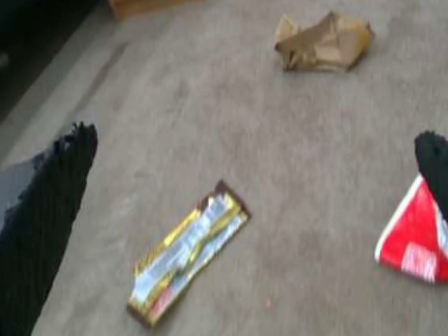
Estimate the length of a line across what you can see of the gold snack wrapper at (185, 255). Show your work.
True size ~ 6.7 cm
Edges: (165, 236), (201, 269)
Apparent size = sqrt((201 - 165)**2 + (269 - 236)**2) = 49 px
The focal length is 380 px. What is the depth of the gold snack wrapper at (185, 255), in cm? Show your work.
Distance = focal length * true size / apparent size = 380 * 6.7 / 49 = 52.0 cm
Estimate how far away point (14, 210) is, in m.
0.080
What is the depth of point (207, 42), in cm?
97.7
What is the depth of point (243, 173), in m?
0.635
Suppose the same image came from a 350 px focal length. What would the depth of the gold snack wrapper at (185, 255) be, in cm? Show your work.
Distance = focal length * true size / apparent size = 350 * 6.7 / 49 = 47.9 cm
